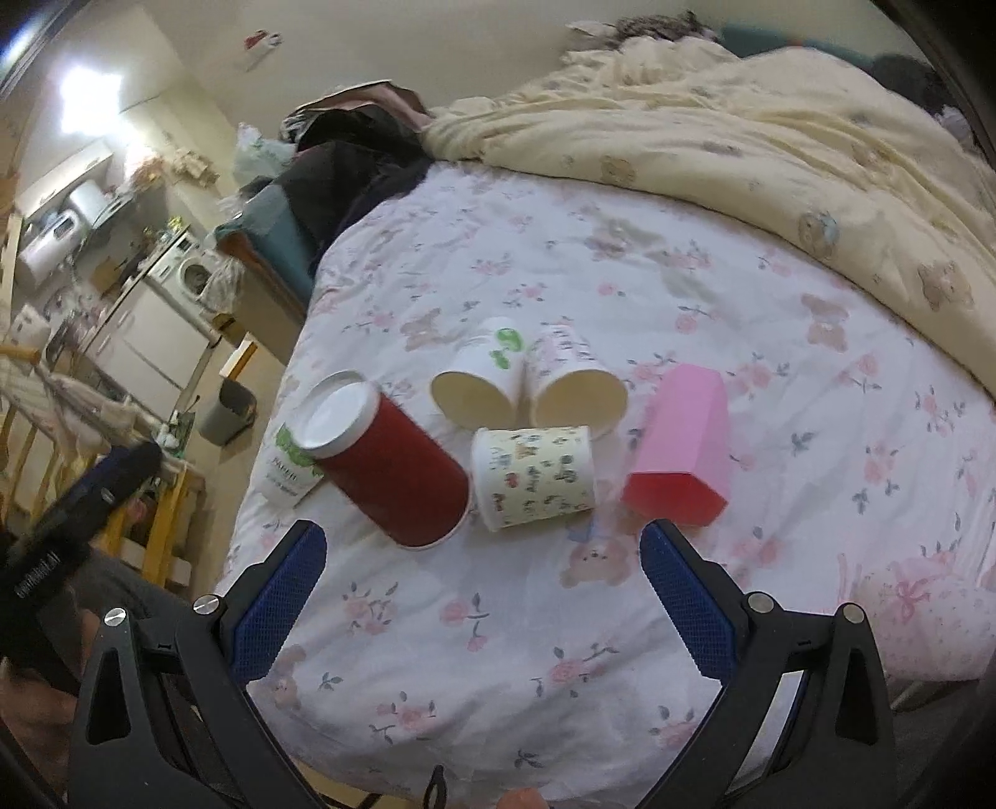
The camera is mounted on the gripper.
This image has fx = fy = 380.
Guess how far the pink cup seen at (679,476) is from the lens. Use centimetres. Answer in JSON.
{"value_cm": 18.1}
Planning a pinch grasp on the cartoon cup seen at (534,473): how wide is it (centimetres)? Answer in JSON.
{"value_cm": 7.1}
